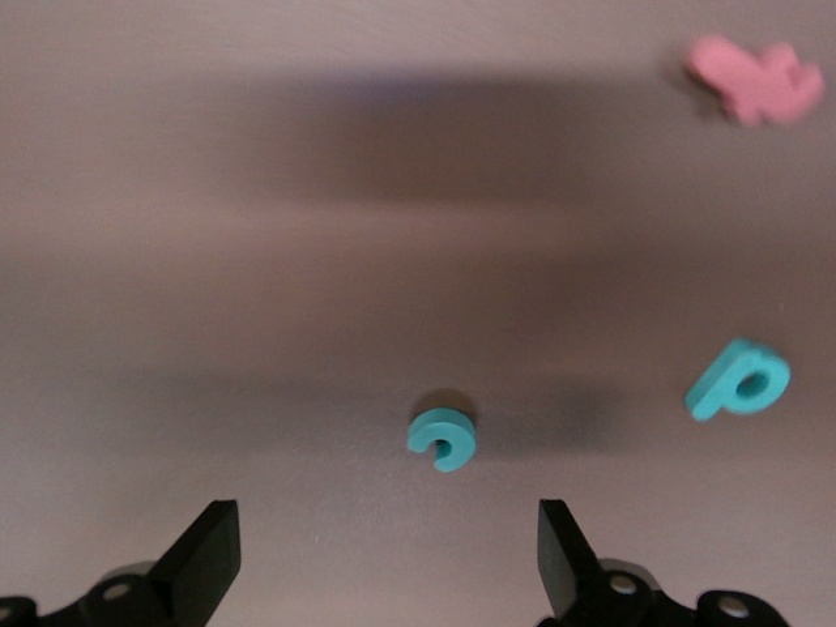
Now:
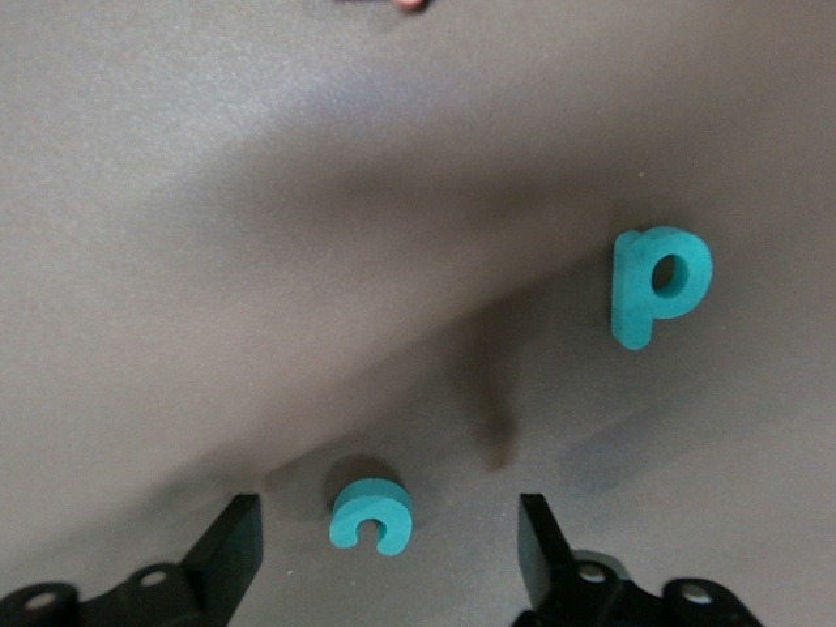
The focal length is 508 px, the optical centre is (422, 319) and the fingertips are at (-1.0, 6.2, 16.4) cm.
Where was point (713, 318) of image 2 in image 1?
[768, 423]
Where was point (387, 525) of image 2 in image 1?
[452, 449]
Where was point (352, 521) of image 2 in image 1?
[428, 436]
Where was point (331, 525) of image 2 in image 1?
[411, 432]
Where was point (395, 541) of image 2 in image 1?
[452, 462]
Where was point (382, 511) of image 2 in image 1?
[455, 438]
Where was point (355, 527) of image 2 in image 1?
[430, 441]
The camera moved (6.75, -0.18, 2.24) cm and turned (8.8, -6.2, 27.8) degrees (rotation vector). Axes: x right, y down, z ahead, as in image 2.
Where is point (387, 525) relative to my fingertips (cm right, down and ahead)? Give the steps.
Same point in image 1: (452, 449)
Lens distortion: small
With the camera's turn undone = (452, 449) rotated by (-8.8, 6.2, -27.8) degrees = (590, 491)
Parallax in x = 590 − 387 = 203 px
Pixels from centre = 590 − 422 = 168 px
Depth = (focal length × move right − pixels from centre × move ahead) ÷ parallax = (508 × 6.75 − 168 × 2.24) ÷ 203 = (3429 − 376.32) ÷ 203 = 3052.68 ÷ 203 = 15.0 cm
Right of the camera = (x − centre x) × depth ÷ focal length = (387 − 422) × 15.0 ÷ 508 = -1.0 cm
Down from the camera = (y − centre y) × depth ÷ focal length = (525 − 319) × 15.0 ÷ 508 = 6.1 cm
Offset = (right, down, depth) − fingertips = (-1.0, 6.1, 15.0) − (-1.0, 6.2, 16.4) = (0.0, -0.1, -1.4) cm
If I closed now, would that point be between the fingertips? yes
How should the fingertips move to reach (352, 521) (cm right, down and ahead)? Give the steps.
Same point in image 1: (428, 436)
Lens distortion: small
With the camera's turn undone = (428, 436) rotated by (-8.8, 6.2, -27.8) degrees = (560, 490)
Parallax in x = 560 − 352 = 208 px
Pixels from centre = 560 − 422 = 138 px
Depth = (focal length × move right − pixels from centre × move ahead) ÷ parallax = (508 × 6.75 − 138 × 2.24) ÷ 208 = (3429 − 309.12) ÷ 208 = 3119.88 ÷ 208 = 15.0 cm
Right of the camera = (x − centre x) × depth ÷ focal length = (352 − 422) × 15.0 ÷ 508 = -2.1 cm
Down from the camera = (y − centre y) × depth ÷ focal length = (521 − 319) × 15.0 ÷ 508 = 6.0 cm
Offset = (right, down, depth) − fingertips = (-2.1, 6.0, 15.0) − (-1.0, 6.2, 16.4) = (-1.1, -0.2, -1.4) cm
If I closed now, would that point be between the fingertips? yes
